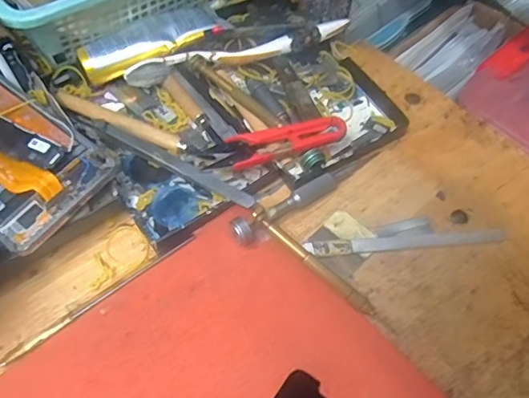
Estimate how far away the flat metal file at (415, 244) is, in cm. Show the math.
Edges: (306, 250), (503, 233)
True size across the line of sight ≈ 12.9 cm
Size in the image = √((503 − 306)² + (250 − 233)²) = 198 px
Focal length ≈ 480 px
Distance = focal length × true size / size in the image = 480 × 12.9 / 198 = 31.3 cm
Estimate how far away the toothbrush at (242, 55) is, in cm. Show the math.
Edges: (124, 74), (348, 19)
True size across the line of sight ≈ 17.7 cm
Size in the image = √((348 − 124)² + (74 − 19)²) = 231 px
Distance = focal length × true size / size in the image = 480 × 17.7 / 231 = 36.8 cm
